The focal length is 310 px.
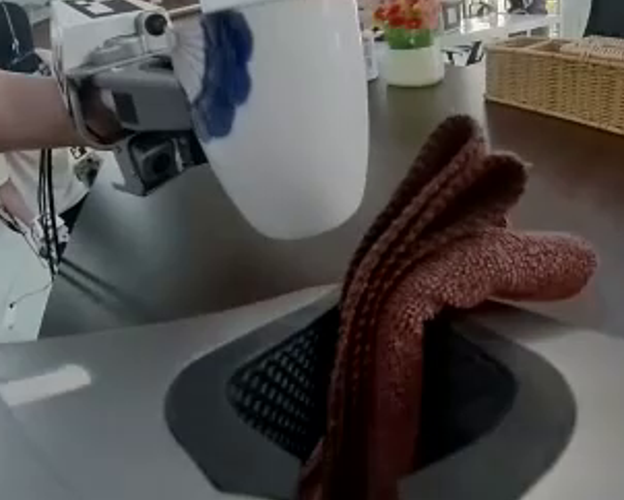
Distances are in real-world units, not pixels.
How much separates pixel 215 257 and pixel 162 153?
4.12 inches

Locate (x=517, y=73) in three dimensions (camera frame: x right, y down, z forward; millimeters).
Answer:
(298, -242, 336)

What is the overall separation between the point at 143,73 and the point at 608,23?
1.676 meters

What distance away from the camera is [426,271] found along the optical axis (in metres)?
0.079

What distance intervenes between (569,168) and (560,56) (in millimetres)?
171

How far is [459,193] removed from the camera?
3.02 inches

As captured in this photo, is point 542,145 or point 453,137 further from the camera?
point 542,145

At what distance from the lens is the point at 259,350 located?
3.11 inches

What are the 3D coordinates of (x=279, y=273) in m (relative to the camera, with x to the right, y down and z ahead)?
(-0.025, 0.019, 0.260)

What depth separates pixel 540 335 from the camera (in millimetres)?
68

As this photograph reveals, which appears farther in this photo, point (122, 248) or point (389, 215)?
point (122, 248)

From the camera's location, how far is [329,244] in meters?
0.269

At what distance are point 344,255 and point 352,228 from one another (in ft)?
0.107

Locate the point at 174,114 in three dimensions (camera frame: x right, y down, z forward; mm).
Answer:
(-80, -70, 162)

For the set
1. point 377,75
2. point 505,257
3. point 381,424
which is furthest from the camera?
point 377,75

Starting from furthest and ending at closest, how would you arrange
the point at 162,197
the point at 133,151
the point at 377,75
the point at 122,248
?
the point at 377,75 > the point at 162,197 > the point at 122,248 > the point at 133,151

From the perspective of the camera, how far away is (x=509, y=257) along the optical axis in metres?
0.076

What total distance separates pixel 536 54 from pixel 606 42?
0.115 m

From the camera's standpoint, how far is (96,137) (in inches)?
8.30

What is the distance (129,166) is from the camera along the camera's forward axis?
0.231 metres

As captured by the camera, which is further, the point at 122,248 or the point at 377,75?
the point at 377,75

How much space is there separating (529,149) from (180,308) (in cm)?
38.1

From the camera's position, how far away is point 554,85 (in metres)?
0.293
